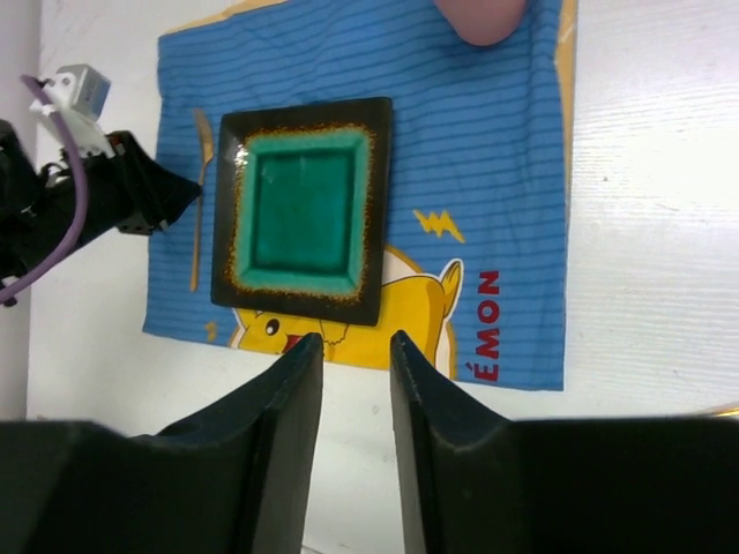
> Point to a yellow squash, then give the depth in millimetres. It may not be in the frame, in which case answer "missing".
missing
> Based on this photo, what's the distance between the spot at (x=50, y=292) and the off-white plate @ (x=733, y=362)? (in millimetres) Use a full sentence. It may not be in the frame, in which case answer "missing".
missing
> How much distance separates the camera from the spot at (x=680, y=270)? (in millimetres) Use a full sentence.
The depth of the spot at (x=680, y=270) is 319 mm.
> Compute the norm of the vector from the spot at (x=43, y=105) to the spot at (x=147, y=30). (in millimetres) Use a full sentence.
A straight line from the spot at (x=43, y=105) to the spot at (x=147, y=30) would be 293 mm long.
